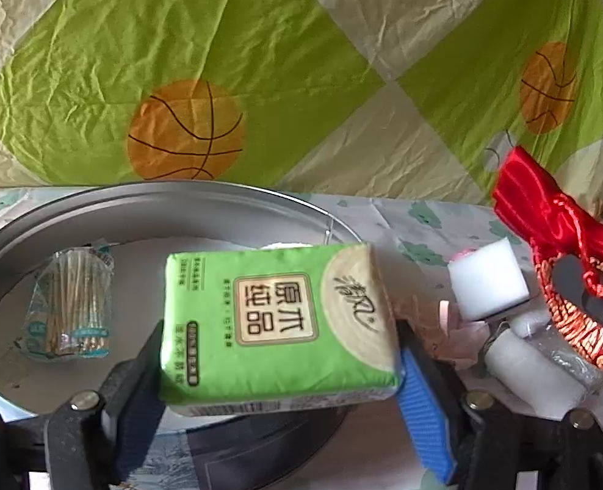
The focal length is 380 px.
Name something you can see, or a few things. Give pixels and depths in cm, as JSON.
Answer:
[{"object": "green tissue pack", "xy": [275, 323], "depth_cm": 10.0}, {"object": "white sponge block", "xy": [486, 277], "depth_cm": 26.6}]

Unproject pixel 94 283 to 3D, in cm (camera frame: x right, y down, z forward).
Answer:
(-14.2, 2.8, 22.8)

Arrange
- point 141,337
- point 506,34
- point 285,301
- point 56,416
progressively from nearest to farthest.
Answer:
point 56,416, point 285,301, point 141,337, point 506,34

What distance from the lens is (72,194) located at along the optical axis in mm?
271

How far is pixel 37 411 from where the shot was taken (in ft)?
0.507

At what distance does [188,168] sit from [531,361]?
426mm

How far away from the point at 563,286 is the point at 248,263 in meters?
0.130

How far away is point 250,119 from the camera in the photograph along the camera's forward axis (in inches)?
16.92

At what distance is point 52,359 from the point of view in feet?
0.576

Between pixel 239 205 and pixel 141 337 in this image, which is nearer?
pixel 141 337

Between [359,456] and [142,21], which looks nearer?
[359,456]

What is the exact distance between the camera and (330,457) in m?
0.173

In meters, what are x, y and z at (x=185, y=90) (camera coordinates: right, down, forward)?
(-0.133, -0.179, 0.392)

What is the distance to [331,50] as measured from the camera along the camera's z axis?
398 millimetres

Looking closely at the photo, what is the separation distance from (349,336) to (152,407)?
5.6 cm

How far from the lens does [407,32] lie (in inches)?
15.69

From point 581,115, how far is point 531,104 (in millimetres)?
131

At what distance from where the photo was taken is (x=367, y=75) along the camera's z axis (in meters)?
0.423
